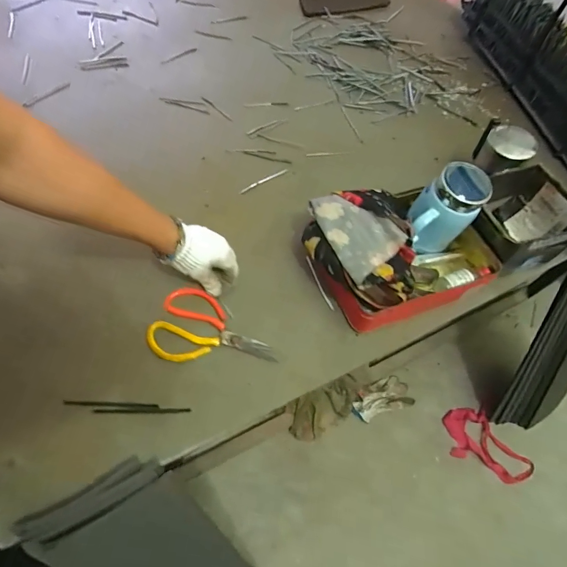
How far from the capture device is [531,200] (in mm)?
655

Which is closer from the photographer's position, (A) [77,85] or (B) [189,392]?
(B) [189,392]

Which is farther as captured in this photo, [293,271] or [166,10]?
[166,10]

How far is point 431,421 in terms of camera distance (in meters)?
1.055

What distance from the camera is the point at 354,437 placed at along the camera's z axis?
1.024 metres

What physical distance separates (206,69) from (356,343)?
29.48 inches

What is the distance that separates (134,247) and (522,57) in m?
0.915

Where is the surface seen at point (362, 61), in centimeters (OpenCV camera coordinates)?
(19.9, -56.0, 95.2)

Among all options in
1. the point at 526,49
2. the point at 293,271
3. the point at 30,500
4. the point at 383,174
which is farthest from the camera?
the point at 526,49

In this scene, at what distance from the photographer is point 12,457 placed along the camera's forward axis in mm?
468

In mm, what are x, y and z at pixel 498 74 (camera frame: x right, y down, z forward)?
(520, -506, 914)

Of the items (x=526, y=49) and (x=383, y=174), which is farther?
(x=526, y=49)

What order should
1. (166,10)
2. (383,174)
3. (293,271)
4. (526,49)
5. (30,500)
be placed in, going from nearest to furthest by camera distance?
(30,500), (293,271), (383,174), (526,49), (166,10)

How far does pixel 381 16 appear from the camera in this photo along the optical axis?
1092 mm

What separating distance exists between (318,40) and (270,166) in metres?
0.505

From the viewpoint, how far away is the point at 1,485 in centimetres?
45.3

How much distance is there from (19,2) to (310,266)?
1.103 metres

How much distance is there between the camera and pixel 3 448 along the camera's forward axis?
46.8 cm

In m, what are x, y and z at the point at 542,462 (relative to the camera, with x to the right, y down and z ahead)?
(0.692, 0.478, 1.010)

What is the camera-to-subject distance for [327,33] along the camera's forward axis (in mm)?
1021

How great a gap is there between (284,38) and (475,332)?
995 millimetres

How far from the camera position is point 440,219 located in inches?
22.38

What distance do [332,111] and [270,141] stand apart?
0.605ft
